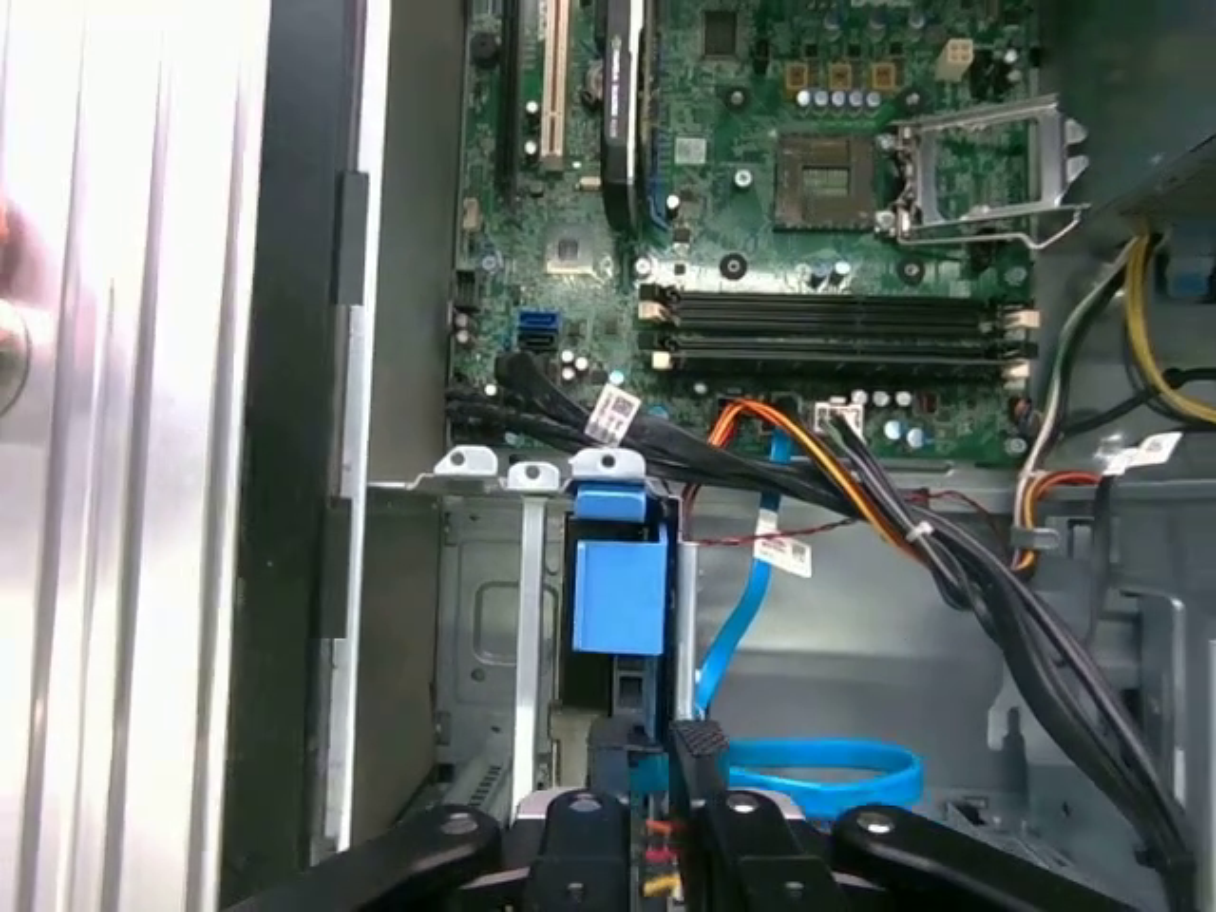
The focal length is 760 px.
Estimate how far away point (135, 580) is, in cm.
34.9
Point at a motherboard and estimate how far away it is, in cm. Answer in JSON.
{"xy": [690, 227], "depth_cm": 32.4}
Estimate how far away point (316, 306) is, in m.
0.168
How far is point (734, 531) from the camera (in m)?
0.328
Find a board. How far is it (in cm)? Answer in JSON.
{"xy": [538, 247], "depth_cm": 32.7}
